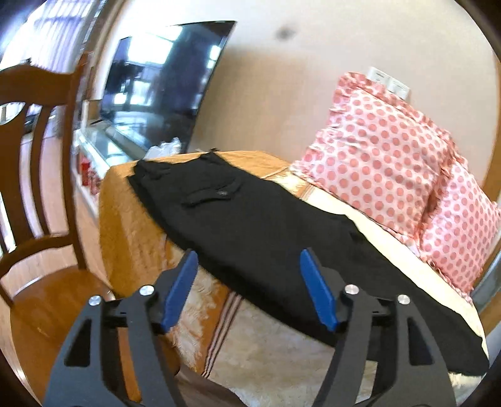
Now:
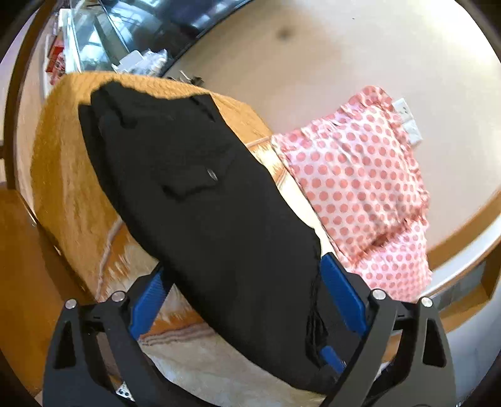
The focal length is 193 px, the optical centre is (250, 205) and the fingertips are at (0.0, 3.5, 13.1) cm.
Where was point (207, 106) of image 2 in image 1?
[212, 158]
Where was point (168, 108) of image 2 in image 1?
[182, 166]
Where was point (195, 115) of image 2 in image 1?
[204, 165]
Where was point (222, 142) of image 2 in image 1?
[230, 175]
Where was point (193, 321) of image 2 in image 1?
[226, 292]
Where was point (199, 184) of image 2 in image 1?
[210, 197]
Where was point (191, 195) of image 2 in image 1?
[203, 204]
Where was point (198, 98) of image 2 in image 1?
[205, 156]
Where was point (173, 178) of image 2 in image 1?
[187, 197]
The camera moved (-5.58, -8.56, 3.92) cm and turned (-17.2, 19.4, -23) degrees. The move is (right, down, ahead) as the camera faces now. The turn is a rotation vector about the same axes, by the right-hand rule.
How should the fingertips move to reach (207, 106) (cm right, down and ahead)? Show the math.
In image 1: (212, 158)
Lens distortion: too large to triangulate
Depth ≈ 22.4 cm
Right of the camera ≈ -5.6 cm
Down from the camera ≈ -12.9 cm
Offset = (right, down, depth) − fingertips = (-5.6, -12.9, 22.4) − (0.0, 3.5, 13.1) = (-5.6, -16.4, 9.3) cm
Would closing now pinch that exact spot? no
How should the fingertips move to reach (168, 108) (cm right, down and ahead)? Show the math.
In image 1: (182, 166)
Lens distortion: too large to triangulate
Depth ≈ 15.5 cm
Right of the camera ≈ -7.8 cm
Down from the camera ≈ -9.2 cm
Offset = (right, down, depth) − fingertips = (-7.8, -9.2, 15.5) − (0.0, 3.5, 13.1) = (-7.8, -12.7, 2.4) cm
Would closing now pinch that exact spot? no
